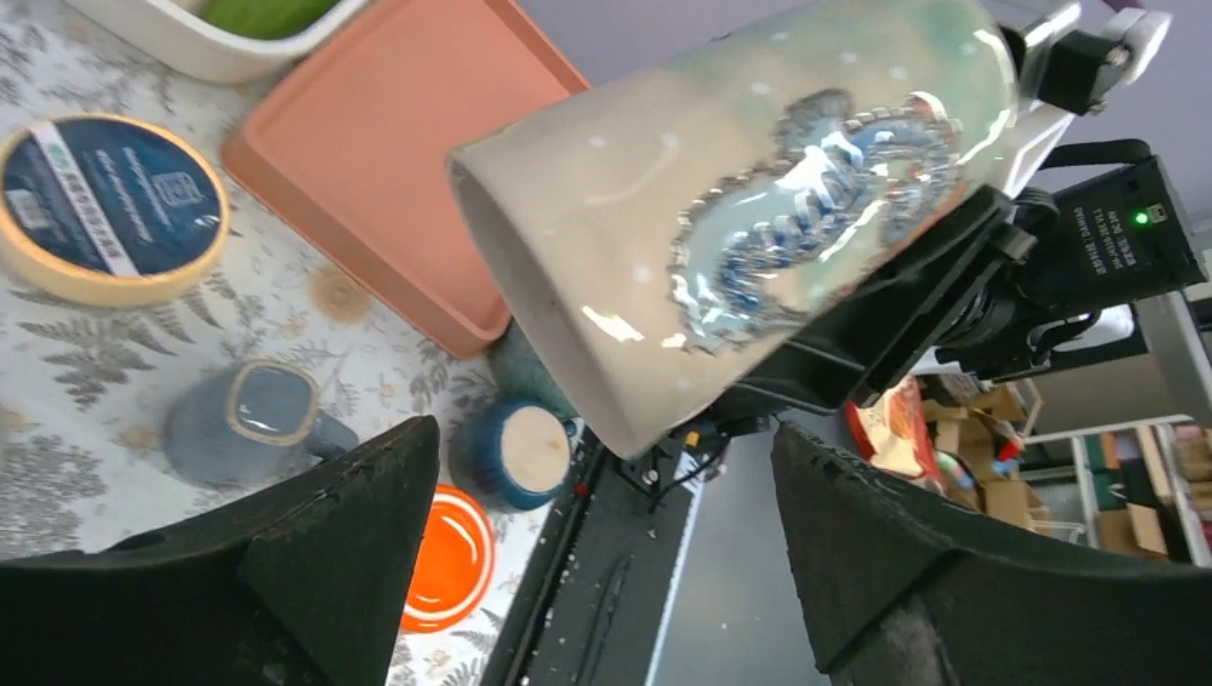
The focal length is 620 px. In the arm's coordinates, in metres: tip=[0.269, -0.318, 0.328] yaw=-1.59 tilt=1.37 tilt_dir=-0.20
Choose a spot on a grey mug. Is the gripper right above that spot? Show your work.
Grey mug: pixel (250, 422)
Going straight down, the gripper lands at: (599, 426)
Gap right in the image ≈ -0.032 m
Gap up in the image ≈ 0.047 m
Image right, in the arm's axes = (cos(yaw), sin(yaw)) = (cos(-1.59), sin(-1.59)) = (-0.019, -1.000)
Image up, in the arm's axes = (-sin(yaw), cos(yaw)) = (1.000, -0.019)
Move = gap right * image right + gap up * image up = -0.032 * (-0.019, -1.000) + 0.047 * (1.000, -0.019) = (0.048, 0.031) m
Goal = tip + move = (0.269, -0.318) + (0.048, 0.031) = (0.317, -0.287) m
Distance to move = sqrt(0.048^2 + 0.031^2) = 0.057 m
Lined up (within 0.02 m)? 0.057 >= 0.02, so no
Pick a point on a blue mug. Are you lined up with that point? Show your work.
Blue mug: pixel (510, 449)
Going straight down, the gripper lands at: (599, 426)
Gap right in the image ≈ 0.138 m, after correcting for the viewing angle (in raw pixels, the point is left of the landing spot)
Gap up in the image ≈ 0.072 m, after correcting for the viewing angle (in raw pixels, the point is below the landing spot)
Image right, in the arm's axes = (cos(yaw), sin(yaw)) = (cos(-1.59), sin(-1.59)) = (-0.019, -1.000)
Image up, in the arm's axes = (-sin(yaw), cos(yaw)) = (1.000, -0.019)
Move = gap right * image right + gap up * image up = 0.138 * (-0.019, -1.000) + 0.072 * (1.000, -0.019) = (0.069, -0.139) m
Goal = tip + move = (0.269, -0.318) + (0.069, -0.139) = (0.338, -0.457) m
Distance to move = sqrt(0.069^2 + (-0.139)^2) = 0.155 m
Lined up (within 0.02 m)? 0.155 >= 0.02, so no
